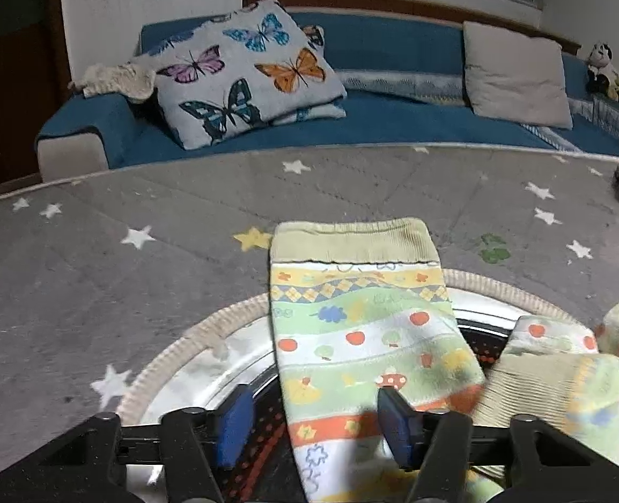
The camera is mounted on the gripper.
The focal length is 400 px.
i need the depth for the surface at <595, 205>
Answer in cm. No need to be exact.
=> The camera is 34 cm from the surface at <595, 205>.
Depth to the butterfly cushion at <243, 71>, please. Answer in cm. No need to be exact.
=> About 121 cm.
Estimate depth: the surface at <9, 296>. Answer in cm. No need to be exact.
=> That's 22 cm.
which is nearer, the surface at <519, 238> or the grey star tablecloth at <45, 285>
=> Looks like the grey star tablecloth at <45, 285>.
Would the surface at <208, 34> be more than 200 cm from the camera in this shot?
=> no
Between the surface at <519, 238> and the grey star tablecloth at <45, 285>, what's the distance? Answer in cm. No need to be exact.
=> Best guess: 35 cm.
